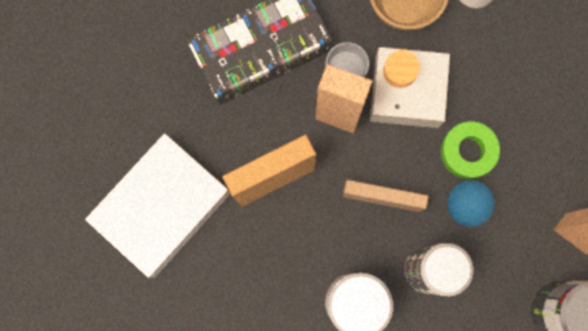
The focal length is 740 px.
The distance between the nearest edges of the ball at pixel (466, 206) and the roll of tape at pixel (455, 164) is 7 millimetres.
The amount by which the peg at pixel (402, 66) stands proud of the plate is 20 millimetres.
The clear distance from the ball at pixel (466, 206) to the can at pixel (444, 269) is 38 millimetres.
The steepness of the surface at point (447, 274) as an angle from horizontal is 0°.
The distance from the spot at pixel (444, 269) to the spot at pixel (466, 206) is 117 millimetres.
